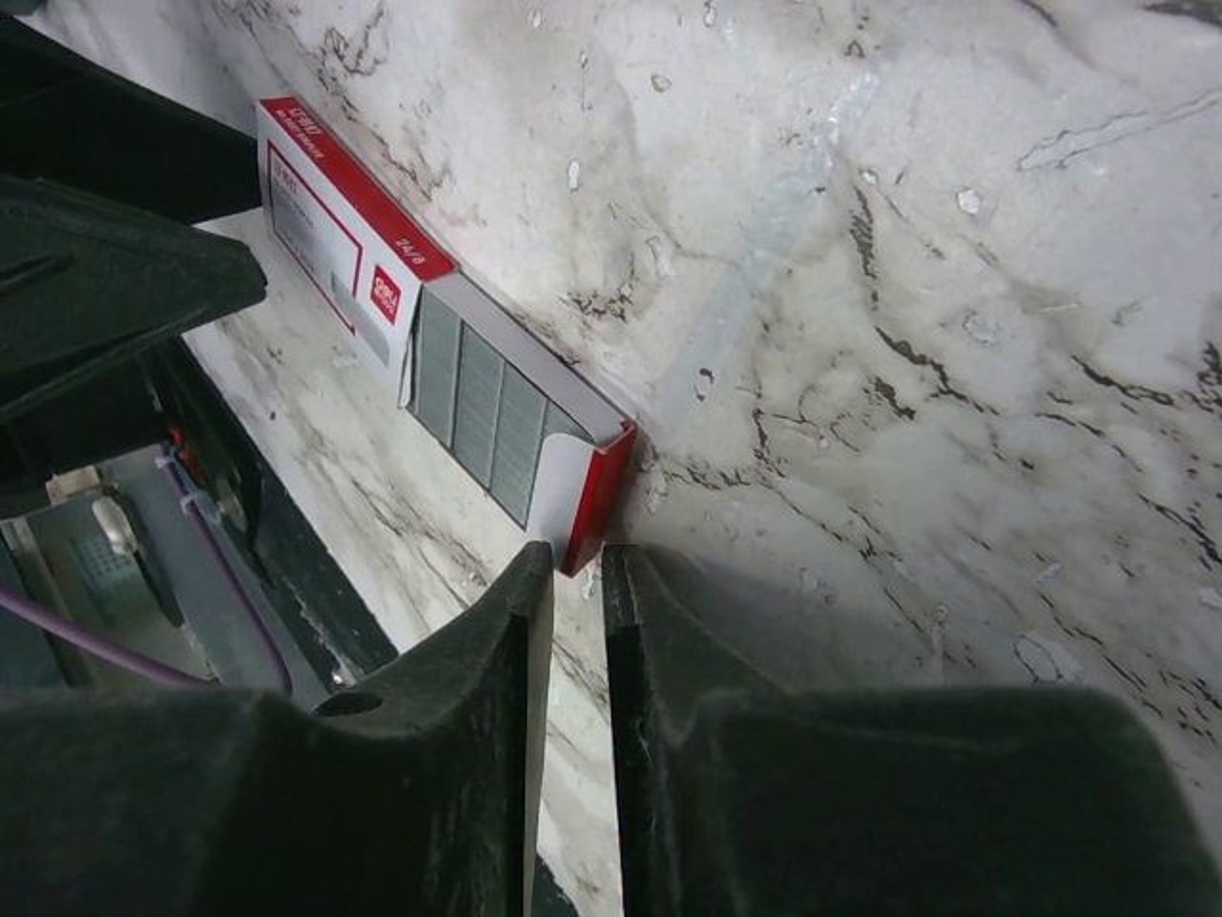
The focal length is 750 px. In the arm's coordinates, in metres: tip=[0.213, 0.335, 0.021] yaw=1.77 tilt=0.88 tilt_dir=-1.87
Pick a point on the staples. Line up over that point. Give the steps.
Staples: pixel (487, 394)
Going straight down, the gripper lands at: (580, 554)
Offset right in the picture ≈ -0.024 m
Offset up in the picture ≈ 0.027 m
Picture right, in the arm's axes = (cos(yaw), sin(yaw)) = (cos(1.77), sin(1.77)) = (-0.198, 0.980)
Picture up, in the arm's axes = (-sin(yaw), cos(yaw)) = (-0.980, -0.198)
Move = offset right × picture right + offset up × picture up = -0.024 × (-0.198, 0.980) + 0.027 × (-0.980, -0.198) = (-0.022, -0.029) m
Goal = tip + move = (0.213, 0.335) + (-0.022, -0.029) = (0.191, 0.306) m
Distance to move = √((-0.022)² + (-0.029)²) = 0.036 m
Lined up already (within 0.02 m)? 0.036 ≥ 0.02, so no
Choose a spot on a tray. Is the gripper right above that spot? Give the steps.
Tray: pixel (577, 493)
Going straight down, the gripper lands at: (580, 554)
Offset right in the picture ≈ 0.002 m
Offset up in the picture ≈ 0.016 m
Picture right, in the arm's axes = (cos(yaw), sin(yaw)) = (cos(1.77), sin(1.77)) = (-0.198, 0.980)
Picture up, in the arm's axes = (-sin(yaw), cos(yaw)) = (-0.980, -0.198)
Move = offset right × picture right + offset up × picture up = 0.002 × (-0.198, 0.980) + 0.016 × (-0.980, -0.198) = (-0.016, -0.001) m
Goal = tip + move = (0.213, 0.335) + (-0.016, -0.001) = (0.197, 0.334) m
Distance to move = √((-0.016)² + (-0.001)²) = 0.016 m
Lined up (within 0.02 m)? 0.016 < 0.02, so yes
